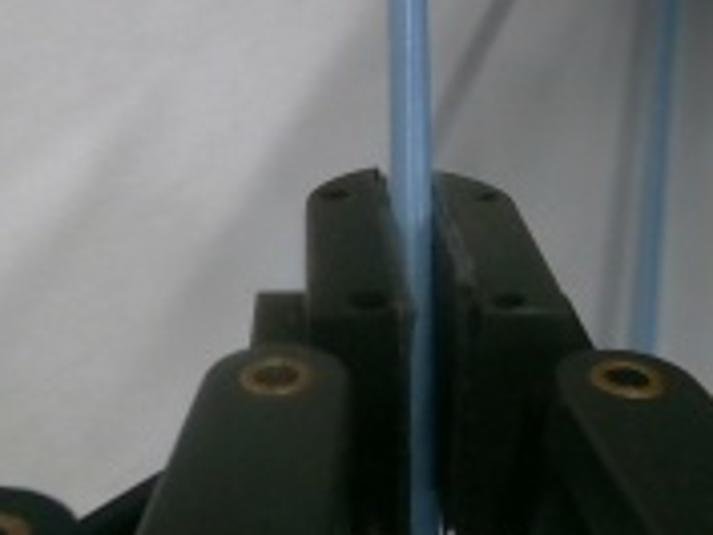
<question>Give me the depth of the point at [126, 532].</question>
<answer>0.070 m</answer>
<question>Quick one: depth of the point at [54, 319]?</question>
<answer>0.144 m</answer>
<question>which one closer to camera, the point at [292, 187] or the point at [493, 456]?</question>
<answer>the point at [493, 456]</answer>
